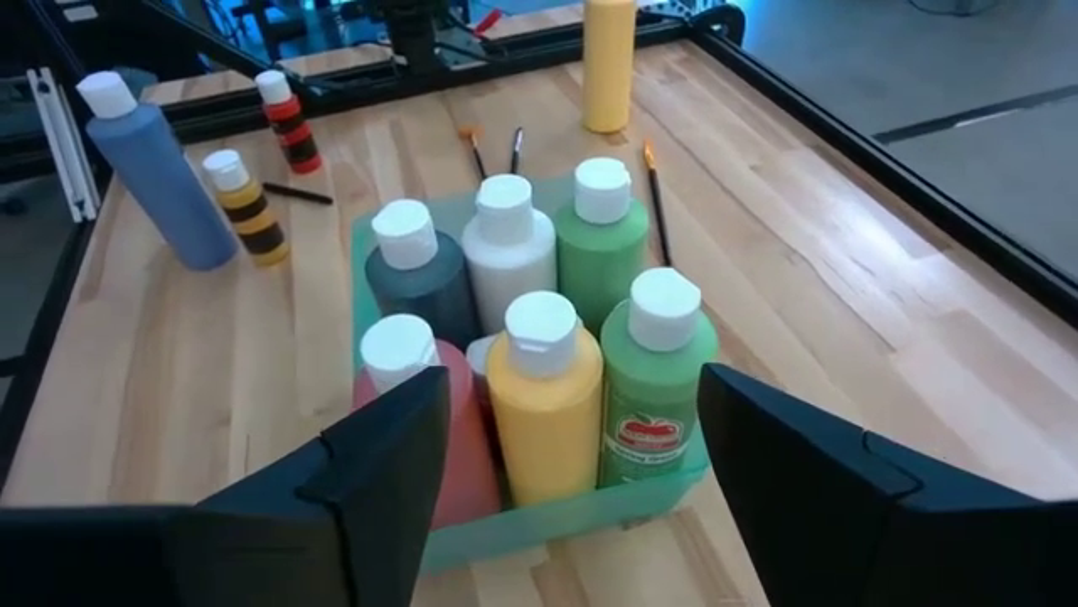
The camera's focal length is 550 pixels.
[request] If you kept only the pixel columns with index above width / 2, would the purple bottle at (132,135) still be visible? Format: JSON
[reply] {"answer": "no"}
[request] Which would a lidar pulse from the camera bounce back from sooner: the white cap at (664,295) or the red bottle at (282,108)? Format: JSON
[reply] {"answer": "the white cap"}
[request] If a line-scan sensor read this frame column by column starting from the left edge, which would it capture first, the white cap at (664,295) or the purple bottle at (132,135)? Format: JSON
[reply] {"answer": "the purple bottle"}
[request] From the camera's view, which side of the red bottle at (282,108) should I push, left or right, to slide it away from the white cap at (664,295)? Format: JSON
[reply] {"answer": "right"}
